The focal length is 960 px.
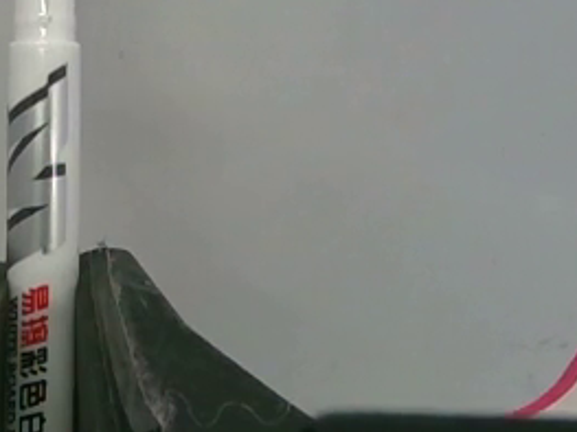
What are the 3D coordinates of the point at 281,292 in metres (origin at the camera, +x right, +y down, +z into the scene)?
(-0.003, 0.018, 0.238)

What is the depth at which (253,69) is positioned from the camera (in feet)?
0.60

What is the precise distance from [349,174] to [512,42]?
42mm

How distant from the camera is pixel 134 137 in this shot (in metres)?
0.18

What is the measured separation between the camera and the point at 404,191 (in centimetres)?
22.3

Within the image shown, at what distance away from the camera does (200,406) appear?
8.3 cm

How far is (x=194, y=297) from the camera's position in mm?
228

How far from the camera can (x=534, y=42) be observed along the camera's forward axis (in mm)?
202

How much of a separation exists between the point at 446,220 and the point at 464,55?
0.05 metres

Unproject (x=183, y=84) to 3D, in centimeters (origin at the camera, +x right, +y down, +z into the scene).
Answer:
(-2.0, -2.5, 18.0)

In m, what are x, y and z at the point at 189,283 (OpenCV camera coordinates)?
(-0.023, 0.016, 0.224)

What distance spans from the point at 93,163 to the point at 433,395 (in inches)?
5.96

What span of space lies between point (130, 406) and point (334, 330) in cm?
17.8

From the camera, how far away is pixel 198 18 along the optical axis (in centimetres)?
17.0

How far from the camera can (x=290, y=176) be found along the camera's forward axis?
8.20 inches

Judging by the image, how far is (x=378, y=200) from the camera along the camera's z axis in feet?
0.73
